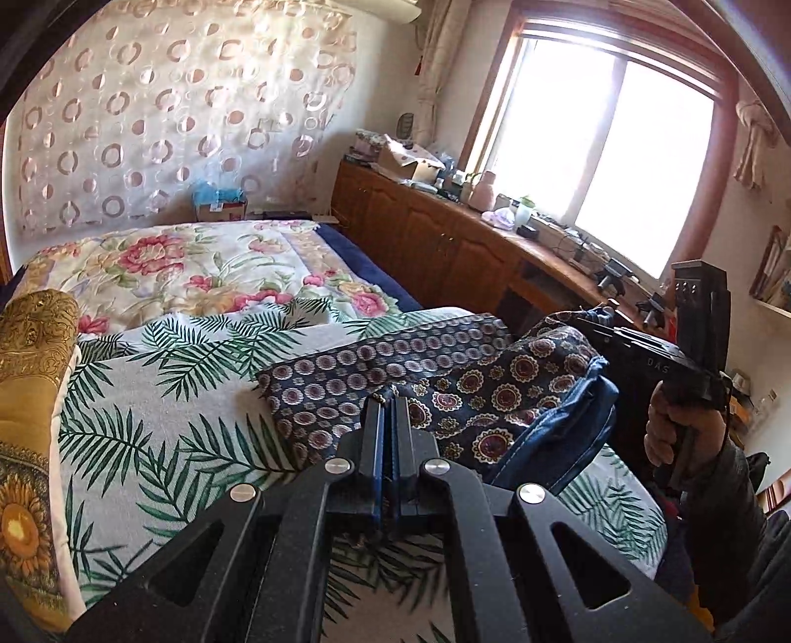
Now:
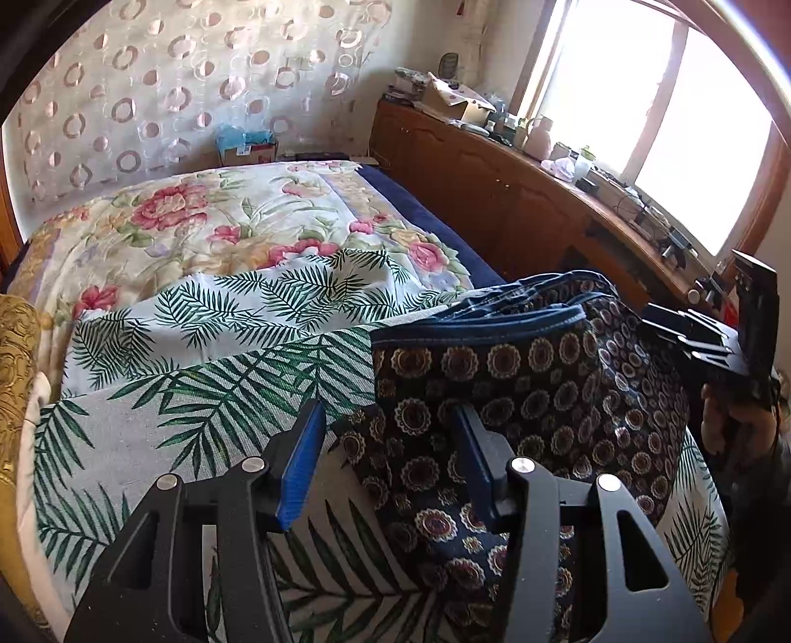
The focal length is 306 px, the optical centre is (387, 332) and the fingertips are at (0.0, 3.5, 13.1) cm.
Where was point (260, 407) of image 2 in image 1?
[218, 368]
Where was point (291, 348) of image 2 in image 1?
[238, 340]
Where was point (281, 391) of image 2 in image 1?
[230, 361]
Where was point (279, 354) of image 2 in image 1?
[231, 343]
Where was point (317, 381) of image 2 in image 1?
[251, 357]
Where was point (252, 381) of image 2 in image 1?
[214, 355]
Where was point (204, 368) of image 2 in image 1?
[188, 347]
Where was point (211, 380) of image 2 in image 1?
[191, 353]
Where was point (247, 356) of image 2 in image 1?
[213, 343]
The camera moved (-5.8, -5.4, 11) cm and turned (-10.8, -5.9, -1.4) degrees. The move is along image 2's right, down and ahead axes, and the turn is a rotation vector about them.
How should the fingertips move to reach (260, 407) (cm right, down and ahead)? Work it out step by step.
In image 1: (218, 368)
Lens distortion: large, but it mostly cancels out here
With the camera's turn undone = (218, 368) rotated by (10.8, 5.9, 1.4) degrees = (257, 306)
Parallax in y = 306 − 407 = -101 px
Pixels from centre = 306 − 332 = -26 px
Depth = (focal length × move down − pixels from centre × move ahead) ÷ parallax = (306 × (-5.4) − (-26) × 11) ÷ (-101) = (-1652.4 − (-286)) ÷ (-101) = -1366.4 ÷ (-101) = 13.5 cm
Right of the camera ≈ -6.1 cm
Down from the camera ≈ 3.6 cm
From the fingertips = (right, down, depth) − fingertips = (-6.1, 3.6, 13.5) − (0.0, 3.5, 13.1) = (-6.1, 0.1, 0.4) cm
Is that point where the fingertips would close? no
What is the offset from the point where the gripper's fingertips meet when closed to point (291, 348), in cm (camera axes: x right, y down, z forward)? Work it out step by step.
In image 1: (238, 340)
Lens distortion: small
With the camera's turn undone = (238, 340) rotated by (10.8, 5.9, 1.4) degrees = (274, 280)
Parallax in y = 280 − 348 = -68 px
Pixels from centre = 280 − 332 = -52 px
Depth = (focal length × move down − pixels from centre × move ahead) ÷ parallax = (306 × (-5.4) − (-52) × 11) ÷ (-68) = (-1652.4 − (-572)) ÷ (-68) = -1080.4 ÷ (-68) = 15.9 cm
Right of the camera = (x − centre x) × depth ÷ focal length = (291 − 387) × 15.9 ÷ 306 = -5.0 cm
Down from the camera = (y − centre y) × depth ÷ focal length = (348 − 332) × 15.9 ÷ 306 = 0.8 cm
From the fingertips = (right, down, depth) − fingertips = (-5.0, 0.8, 15.9) − (0.0, 3.5, 13.1) = (-5.0, -2.7, 2.8) cm
Is that point where the fingertips would close? no
